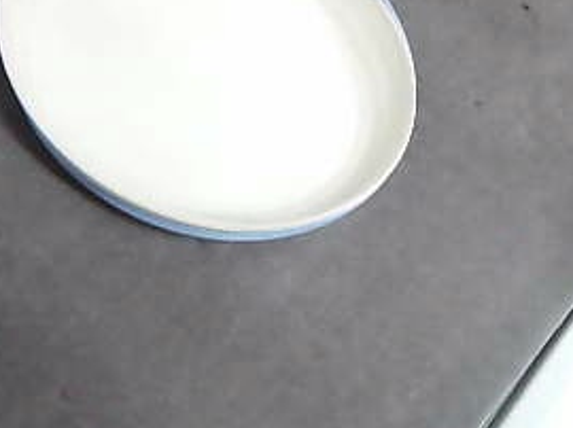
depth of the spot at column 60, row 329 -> approx. 16.4 in
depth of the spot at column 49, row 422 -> approx. 15.7 in
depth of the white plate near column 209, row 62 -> approx. 19.2 in
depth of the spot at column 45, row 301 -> approx. 16.6 in
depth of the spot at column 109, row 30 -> approx. 18.9 in
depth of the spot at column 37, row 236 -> approx. 17.0 in
